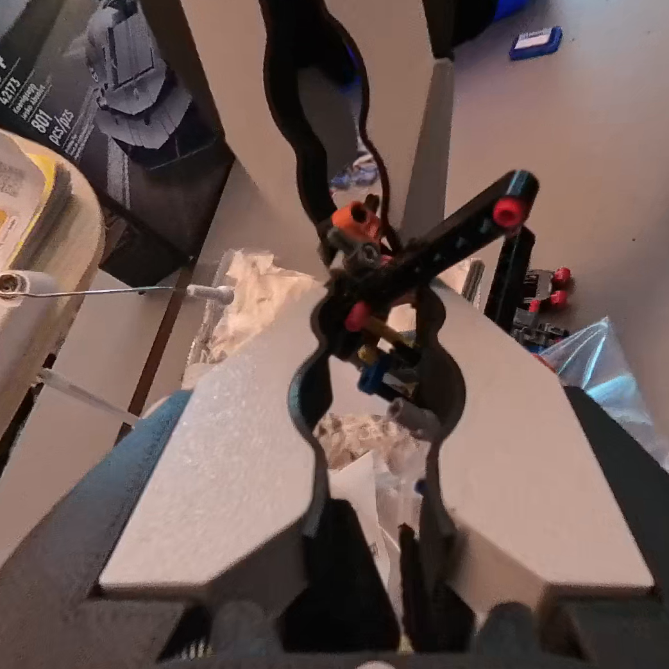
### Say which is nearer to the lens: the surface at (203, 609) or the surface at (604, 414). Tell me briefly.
That's the surface at (203, 609).

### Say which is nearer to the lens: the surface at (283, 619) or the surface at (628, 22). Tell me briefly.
That's the surface at (283, 619).

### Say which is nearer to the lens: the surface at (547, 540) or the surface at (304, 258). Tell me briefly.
That's the surface at (547, 540).

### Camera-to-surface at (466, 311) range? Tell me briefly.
I'd estimate 0.114 m.

